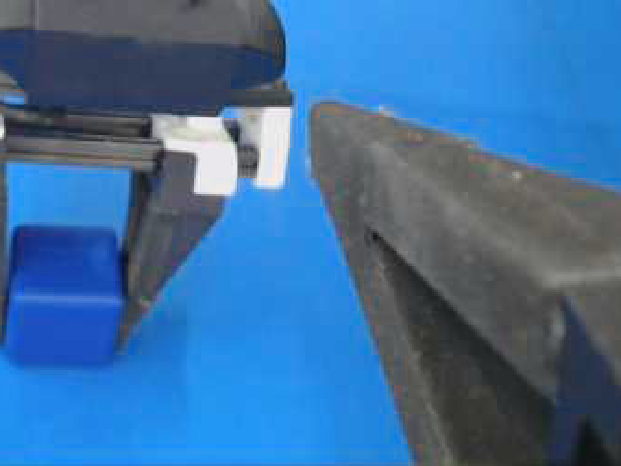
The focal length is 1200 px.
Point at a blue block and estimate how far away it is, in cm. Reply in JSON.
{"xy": [63, 296], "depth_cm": 42.0}
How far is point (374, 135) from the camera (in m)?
0.140
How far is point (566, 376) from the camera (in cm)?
9.1
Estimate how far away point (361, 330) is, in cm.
49.6
